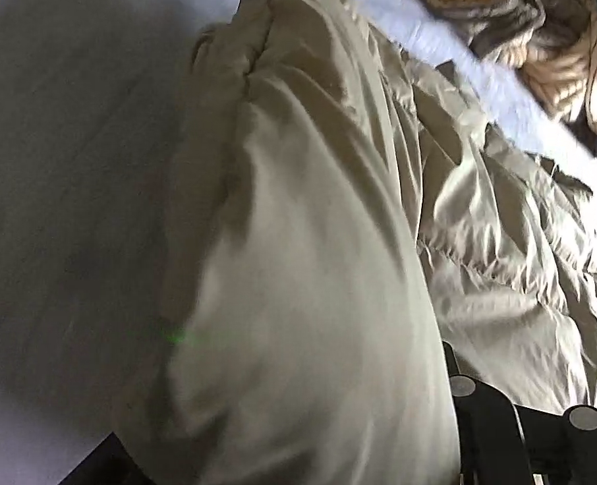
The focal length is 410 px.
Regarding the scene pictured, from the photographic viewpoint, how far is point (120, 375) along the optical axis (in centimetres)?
15.7

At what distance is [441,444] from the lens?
68mm

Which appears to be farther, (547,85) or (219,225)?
(547,85)

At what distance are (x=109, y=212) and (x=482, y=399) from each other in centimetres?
16.2

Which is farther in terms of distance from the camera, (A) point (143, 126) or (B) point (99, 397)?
(A) point (143, 126)

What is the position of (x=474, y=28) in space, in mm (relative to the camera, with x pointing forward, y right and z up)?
(402, 202, 254)

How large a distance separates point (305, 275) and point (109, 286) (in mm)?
128

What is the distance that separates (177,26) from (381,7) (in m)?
0.22

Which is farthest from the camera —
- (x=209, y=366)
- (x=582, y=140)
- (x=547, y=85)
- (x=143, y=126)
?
(x=582, y=140)

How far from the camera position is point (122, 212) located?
0.574ft

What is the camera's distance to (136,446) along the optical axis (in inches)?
2.16

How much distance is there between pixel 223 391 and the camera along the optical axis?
59mm

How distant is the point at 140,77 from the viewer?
19.0cm

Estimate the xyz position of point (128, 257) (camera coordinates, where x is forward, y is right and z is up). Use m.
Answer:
(0.173, -0.076, -0.008)

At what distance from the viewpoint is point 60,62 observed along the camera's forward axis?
164 mm

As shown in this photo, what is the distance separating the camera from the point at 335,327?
2.70 inches

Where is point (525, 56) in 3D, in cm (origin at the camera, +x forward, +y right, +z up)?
(50.0, 33.6, 28.0)

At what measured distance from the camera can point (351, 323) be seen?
0.07 metres

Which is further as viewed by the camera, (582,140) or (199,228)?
(582,140)

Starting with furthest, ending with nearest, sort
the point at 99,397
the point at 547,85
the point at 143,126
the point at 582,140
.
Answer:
the point at 582,140 > the point at 547,85 > the point at 143,126 > the point at 99,397

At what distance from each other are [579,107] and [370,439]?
2.351ft

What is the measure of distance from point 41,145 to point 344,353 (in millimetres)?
165

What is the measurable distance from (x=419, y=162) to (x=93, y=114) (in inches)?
6.05
